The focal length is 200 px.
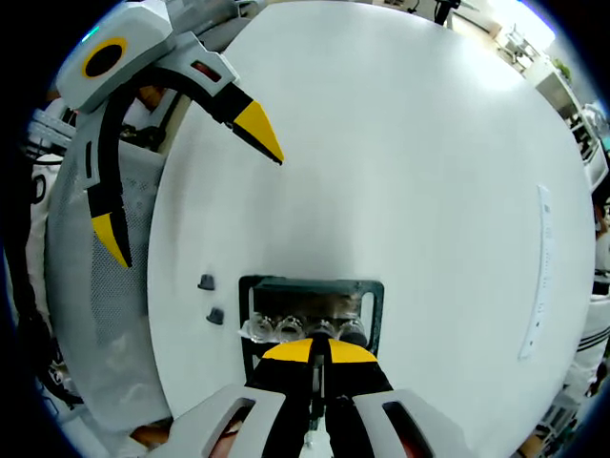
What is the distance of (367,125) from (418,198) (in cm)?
9.5

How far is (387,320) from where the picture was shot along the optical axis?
180mm

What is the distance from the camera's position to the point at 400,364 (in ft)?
0.58

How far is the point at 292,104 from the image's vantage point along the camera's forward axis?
0.19 metres

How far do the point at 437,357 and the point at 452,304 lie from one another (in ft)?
0.21

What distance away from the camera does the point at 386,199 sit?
0.18 m

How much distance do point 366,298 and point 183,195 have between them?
22.9cm

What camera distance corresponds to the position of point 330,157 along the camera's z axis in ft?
0.62

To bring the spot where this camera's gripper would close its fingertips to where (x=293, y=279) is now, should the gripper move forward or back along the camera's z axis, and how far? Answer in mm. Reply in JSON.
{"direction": "forward", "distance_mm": 55}

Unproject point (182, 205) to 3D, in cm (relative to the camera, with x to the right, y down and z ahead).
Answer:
(-15.3, -4.3, 19.6)

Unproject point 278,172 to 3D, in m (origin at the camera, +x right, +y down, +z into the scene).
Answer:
(-0.035, -0.070, 0.190)

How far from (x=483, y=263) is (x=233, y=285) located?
0.28 meters

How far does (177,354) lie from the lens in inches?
7.56

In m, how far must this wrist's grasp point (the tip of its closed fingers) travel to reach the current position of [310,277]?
0.07

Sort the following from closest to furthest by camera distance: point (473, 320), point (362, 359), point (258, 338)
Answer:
point (362, 359) → point (258, 338) → point (473, 320)

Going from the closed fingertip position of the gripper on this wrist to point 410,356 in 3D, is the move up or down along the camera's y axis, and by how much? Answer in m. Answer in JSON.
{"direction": "down", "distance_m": 0.061}

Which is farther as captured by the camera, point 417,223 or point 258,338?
point 417,223

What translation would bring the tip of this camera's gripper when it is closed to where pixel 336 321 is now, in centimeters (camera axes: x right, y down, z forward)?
(1.2, -0.4, 1.4)

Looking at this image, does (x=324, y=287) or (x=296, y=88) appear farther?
(x=296, y=88)

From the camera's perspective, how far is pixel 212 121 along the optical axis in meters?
0.20

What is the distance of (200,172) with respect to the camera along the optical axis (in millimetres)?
196

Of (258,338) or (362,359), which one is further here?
(258,338)

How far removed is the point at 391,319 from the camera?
0.18m

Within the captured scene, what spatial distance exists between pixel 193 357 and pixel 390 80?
0.43 metres

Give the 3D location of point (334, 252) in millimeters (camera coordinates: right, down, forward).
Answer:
(18, 9, 185)

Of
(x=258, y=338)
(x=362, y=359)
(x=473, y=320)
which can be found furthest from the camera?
(x=473, y=320)

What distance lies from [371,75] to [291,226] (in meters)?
0.22
